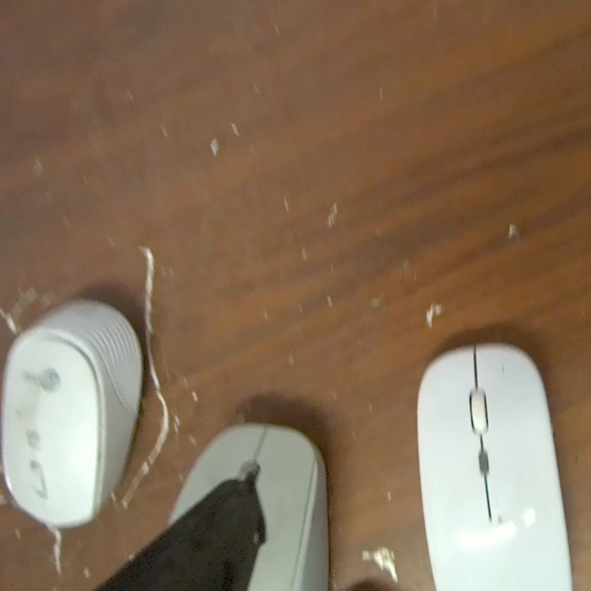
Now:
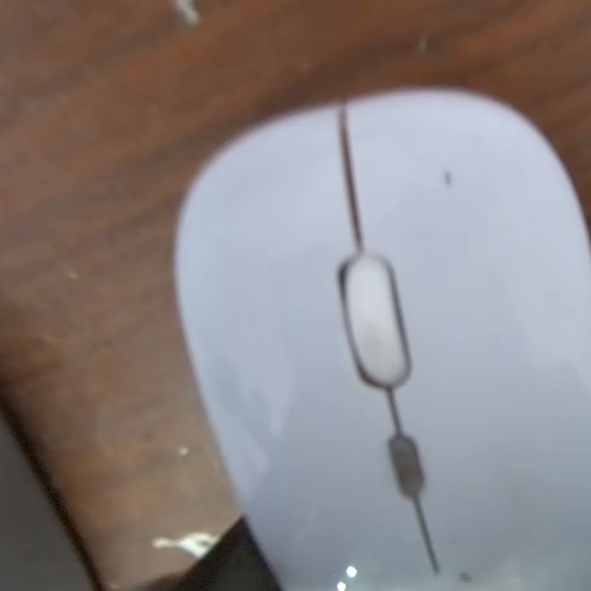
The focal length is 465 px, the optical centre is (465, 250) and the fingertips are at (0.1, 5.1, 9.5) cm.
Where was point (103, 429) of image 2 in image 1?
[359, 483]
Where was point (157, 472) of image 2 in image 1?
[374, 509]
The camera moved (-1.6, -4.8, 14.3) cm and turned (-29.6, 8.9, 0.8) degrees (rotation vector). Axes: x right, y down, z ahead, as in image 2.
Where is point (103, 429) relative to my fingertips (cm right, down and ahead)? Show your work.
Match in image 1: (359, 483)
Lens distortion: small, but non-square pixels can throw off triangulation
Depth: about 9.0 cm
Right of the camera: about -7.0 cm
Down from the camera: about 3.2 cm
Offset = (right, down, depth) - fingertips = (-7.0, 3.2, 9.0) - (0.1, 5.1, 9.5) = (-7.1, -1.9, -0.5) cm
Between the fingers? no
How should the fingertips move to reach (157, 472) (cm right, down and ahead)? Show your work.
Match in image 1: (374, 509)
Lens distortion: small, but non-square pixels can throw off triangulation
Depth: about 9.3 cm
Right of the camera: about -6.2 cm
Down from the camera: about 4.2 cm
Offset = (right, down, depth) - fingertips = (-6.2, 4.2, 9.3) - (0.1, 5.1, 9.5) = (-6.3, -0.9, -0.2) cm
Between the fingers? no
